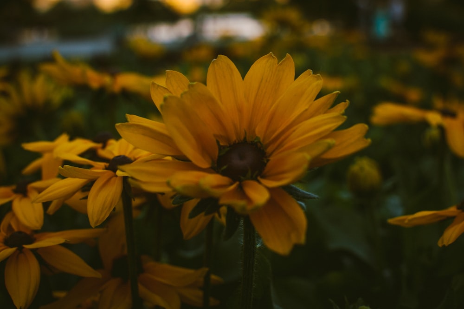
Measured across, the flower center disc at 241,161 comes to 18 mm.
For the yellow petal at 228,92, the width is 11 mm.
The camera's distance to the flower center disc at 241,161 comes out to 258 mm.
